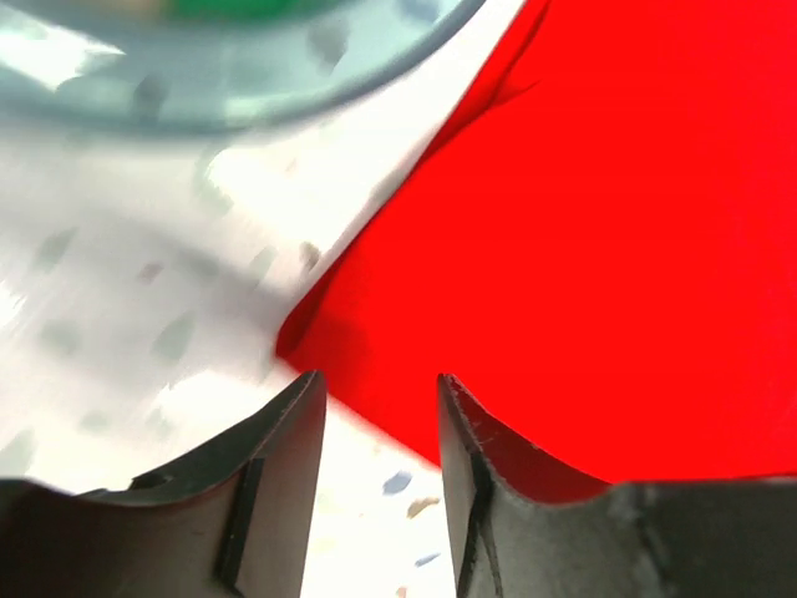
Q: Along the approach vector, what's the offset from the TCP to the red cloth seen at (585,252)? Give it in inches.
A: Approximately 3.8 inches
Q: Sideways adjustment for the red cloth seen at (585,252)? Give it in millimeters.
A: Right by 97 millimeters
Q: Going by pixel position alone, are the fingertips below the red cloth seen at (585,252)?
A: Yes
